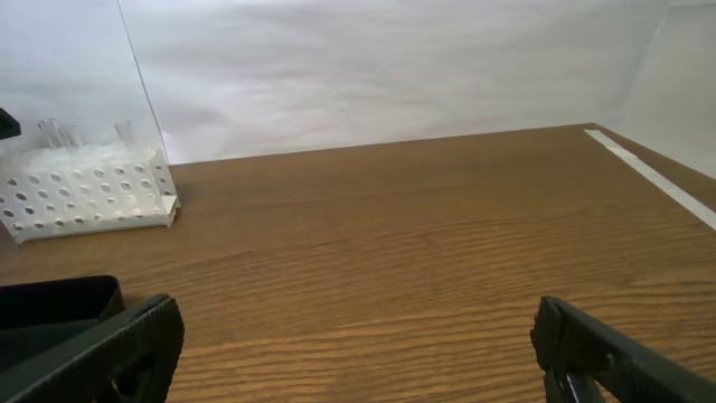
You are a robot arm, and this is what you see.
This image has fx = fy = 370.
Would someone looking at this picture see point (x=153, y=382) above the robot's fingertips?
No.
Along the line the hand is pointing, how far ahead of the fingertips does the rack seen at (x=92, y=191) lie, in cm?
29.5 cm.
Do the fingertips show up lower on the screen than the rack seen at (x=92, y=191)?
Yes.
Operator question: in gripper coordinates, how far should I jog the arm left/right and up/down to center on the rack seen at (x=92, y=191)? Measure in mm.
309 mm left, 111 mm down.
